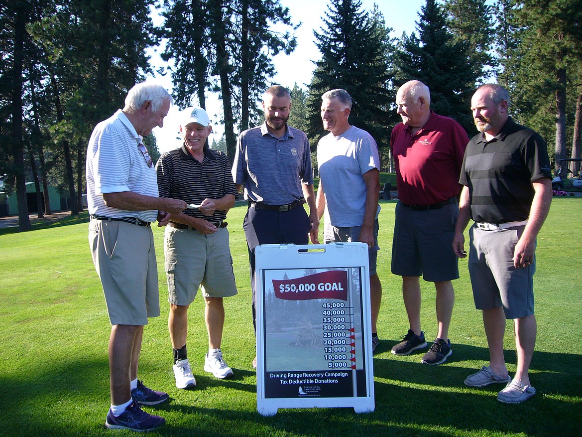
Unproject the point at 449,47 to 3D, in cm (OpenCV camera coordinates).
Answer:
(1096, -1182, 3026)

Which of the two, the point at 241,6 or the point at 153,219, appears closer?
the point at 153,219

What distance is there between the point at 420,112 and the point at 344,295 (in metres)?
1.89

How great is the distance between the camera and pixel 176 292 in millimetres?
3441

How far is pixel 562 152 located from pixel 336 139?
1285 inches

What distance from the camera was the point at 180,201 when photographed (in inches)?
116

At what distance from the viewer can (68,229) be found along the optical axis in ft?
58.1

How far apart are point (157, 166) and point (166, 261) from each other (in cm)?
78

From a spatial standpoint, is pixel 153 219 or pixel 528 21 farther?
pixel 528 21

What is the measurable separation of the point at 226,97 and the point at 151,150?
33921 millimetres

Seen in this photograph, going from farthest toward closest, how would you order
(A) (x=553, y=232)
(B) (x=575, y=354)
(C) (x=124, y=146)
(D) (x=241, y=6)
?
1. (D) (x=241, y=6)
2. (A) (x=553, y=232)
3. (B) (x=575, y=354)
4. (C) (x=124, y=146)

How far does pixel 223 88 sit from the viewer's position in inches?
1156

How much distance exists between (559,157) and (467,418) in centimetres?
3318

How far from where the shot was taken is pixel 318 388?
2.77 meters

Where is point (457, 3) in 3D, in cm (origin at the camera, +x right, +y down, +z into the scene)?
(1726, -2232, 4538)

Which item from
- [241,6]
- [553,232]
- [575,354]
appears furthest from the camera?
[241,6]

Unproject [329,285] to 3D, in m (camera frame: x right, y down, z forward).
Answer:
(0.25, 0.43, 2.84)

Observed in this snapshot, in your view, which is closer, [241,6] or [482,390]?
[482,390]

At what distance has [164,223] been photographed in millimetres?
3230

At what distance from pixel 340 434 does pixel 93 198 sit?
210 centimetres

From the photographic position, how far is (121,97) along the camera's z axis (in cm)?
2840

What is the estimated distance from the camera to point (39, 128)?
29896 mm

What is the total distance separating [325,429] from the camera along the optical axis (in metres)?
2.64
